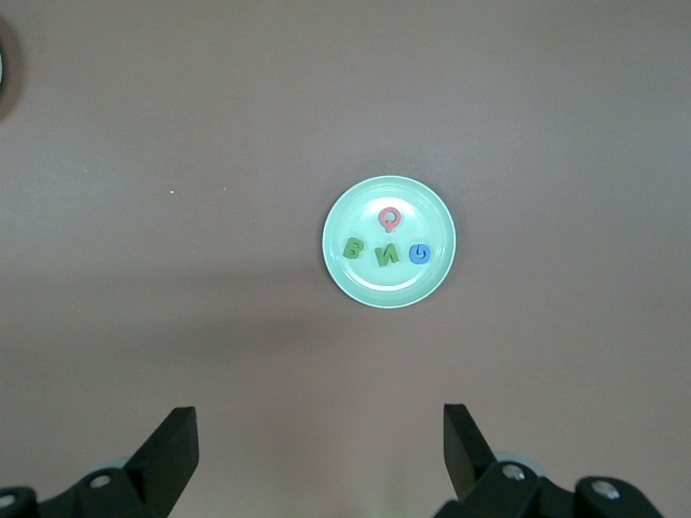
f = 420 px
Give your best guess for how wide the light green plate is.
A) 1.7 inches
B) 3.6 inches
C) 16.8 inches
D) 7.7 inches
Answer:
D)
How far away does the green letter seen at column 390, row 254 sit from the point where this was shot?
A) 62.4 inches
B) 98.2 inches
C) 39.6 inches
D) 25.2 inches
Answer:
D)
What's the camera depth reading for the light green plate?
A) 12.1 inches
B) 25.1 inches
C) 5.8 inches
D) 2.8 inches
Answer:
B)
